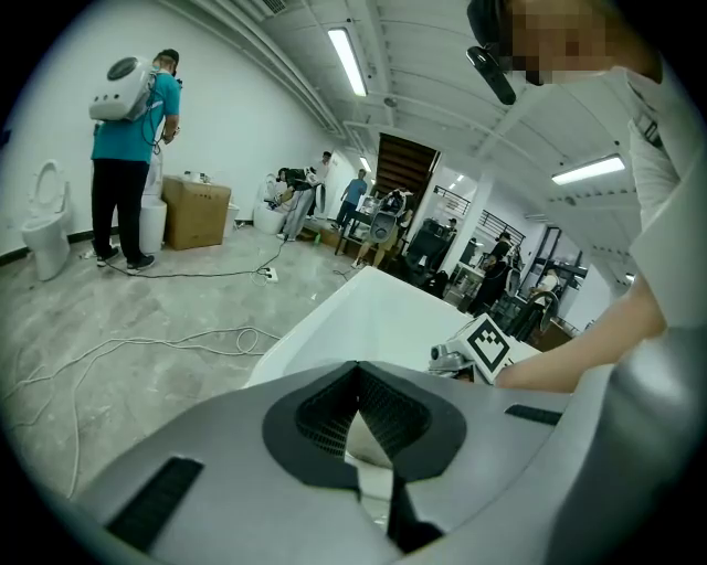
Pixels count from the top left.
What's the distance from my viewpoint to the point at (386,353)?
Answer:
75.7 centimeters
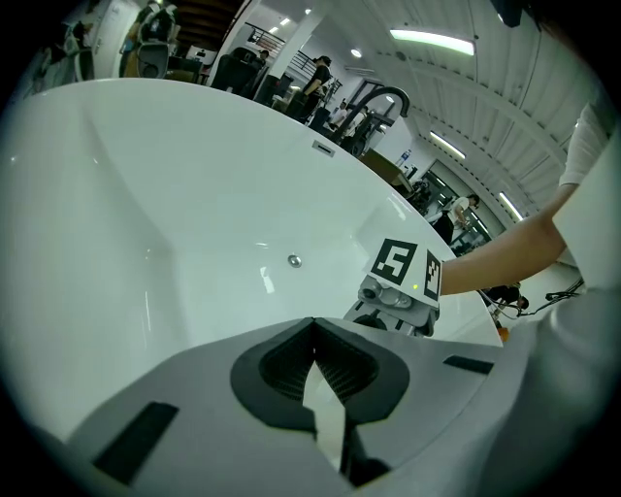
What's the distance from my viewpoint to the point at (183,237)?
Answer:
38.0 centimeters
